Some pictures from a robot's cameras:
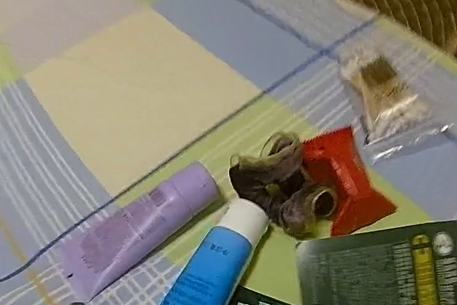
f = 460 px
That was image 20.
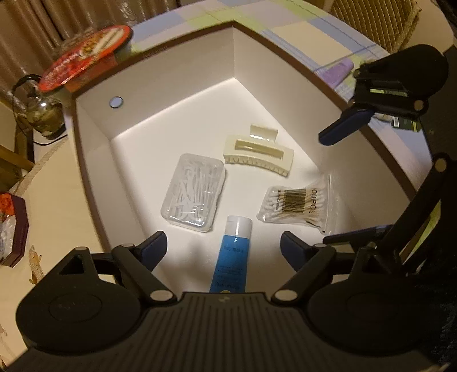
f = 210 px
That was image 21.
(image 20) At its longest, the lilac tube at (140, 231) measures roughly eleven centimetres.
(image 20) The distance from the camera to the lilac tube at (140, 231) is twenty-eight centimetres.
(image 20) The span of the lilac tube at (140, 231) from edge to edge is three centimetres.
